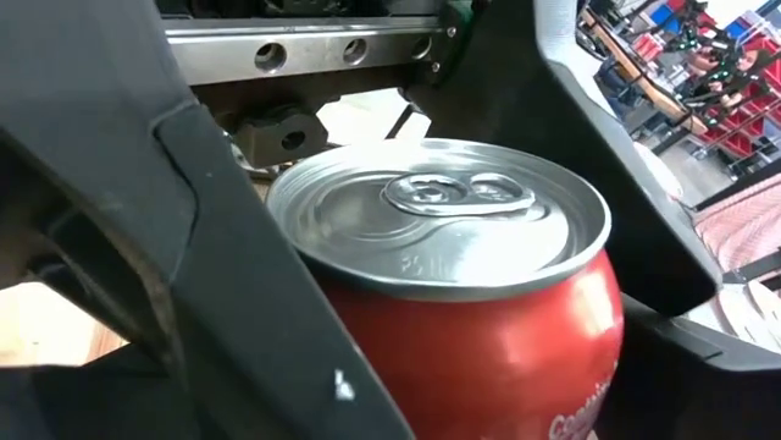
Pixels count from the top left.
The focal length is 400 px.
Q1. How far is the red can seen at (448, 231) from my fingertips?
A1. 4.4 cm

